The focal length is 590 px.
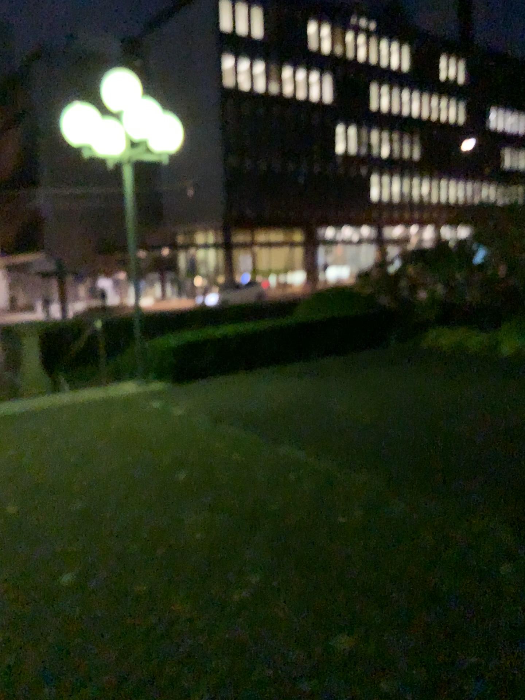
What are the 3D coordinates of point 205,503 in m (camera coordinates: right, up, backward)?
(-0.38, -1.08, -3.99)

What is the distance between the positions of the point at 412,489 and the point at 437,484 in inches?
8.1

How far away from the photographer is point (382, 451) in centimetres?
490

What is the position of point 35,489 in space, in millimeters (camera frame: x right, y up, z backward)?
(-1668, -1087, -4387)

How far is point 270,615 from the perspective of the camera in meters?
2.66

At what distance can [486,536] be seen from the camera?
10.6 ft

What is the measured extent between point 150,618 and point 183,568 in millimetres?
424

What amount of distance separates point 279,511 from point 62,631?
1.55m

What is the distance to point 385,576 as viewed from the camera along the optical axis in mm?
2936

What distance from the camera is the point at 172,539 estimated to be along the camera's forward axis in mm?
3467

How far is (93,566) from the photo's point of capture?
319cm

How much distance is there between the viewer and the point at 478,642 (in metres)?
2.42

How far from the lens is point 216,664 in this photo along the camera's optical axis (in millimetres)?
2355

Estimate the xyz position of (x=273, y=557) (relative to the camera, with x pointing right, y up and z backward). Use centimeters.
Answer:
(6, -115, -318)

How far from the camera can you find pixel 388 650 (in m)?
2.38
